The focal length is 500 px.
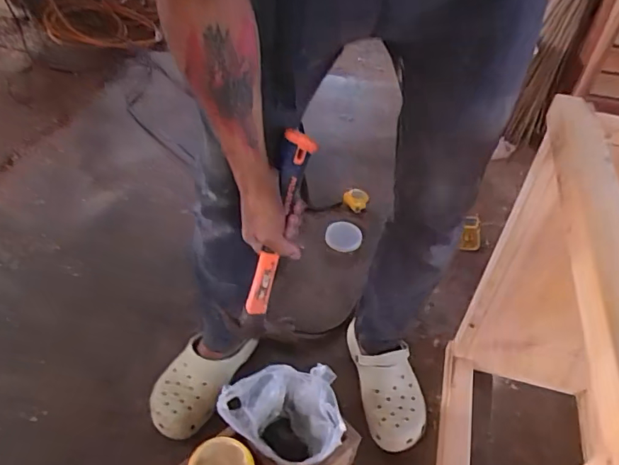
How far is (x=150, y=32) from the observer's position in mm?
1941

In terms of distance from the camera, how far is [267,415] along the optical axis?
0.812 metres

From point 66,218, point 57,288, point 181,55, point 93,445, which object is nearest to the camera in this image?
point 181,55

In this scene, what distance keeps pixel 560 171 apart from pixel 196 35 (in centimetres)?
42.9

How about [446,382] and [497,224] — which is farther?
[497,224]

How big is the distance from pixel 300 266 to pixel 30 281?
570 millimetres

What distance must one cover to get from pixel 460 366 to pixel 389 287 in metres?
0.265

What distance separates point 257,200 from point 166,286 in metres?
0.699

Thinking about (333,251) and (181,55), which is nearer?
(181,55)

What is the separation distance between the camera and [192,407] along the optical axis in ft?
2.869

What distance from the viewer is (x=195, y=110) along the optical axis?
1653 mm

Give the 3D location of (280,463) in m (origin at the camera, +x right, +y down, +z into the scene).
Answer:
(-0.044, 0.353, 0.769)

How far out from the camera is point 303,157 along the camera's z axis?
2.062ft

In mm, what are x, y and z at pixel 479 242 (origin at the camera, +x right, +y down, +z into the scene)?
(422, 24, 1253)

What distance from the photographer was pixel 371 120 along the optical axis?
1.658 meters

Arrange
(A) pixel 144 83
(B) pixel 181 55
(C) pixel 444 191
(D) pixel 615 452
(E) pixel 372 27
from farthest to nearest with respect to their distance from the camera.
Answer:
(A) pixel 144 83
(C) pixel 444 191
(E) pixel 372 27
(B) pixel 181 55
(D) pixel 615 452

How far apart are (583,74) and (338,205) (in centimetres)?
79.0

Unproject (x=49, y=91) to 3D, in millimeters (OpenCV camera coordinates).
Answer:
(-814, -441, 1577)

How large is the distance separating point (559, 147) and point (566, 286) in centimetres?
30.1

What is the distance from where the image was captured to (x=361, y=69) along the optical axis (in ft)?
5.838

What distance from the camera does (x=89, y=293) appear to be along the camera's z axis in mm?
1070

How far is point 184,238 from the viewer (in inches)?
52.26

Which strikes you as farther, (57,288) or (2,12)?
(2,12)
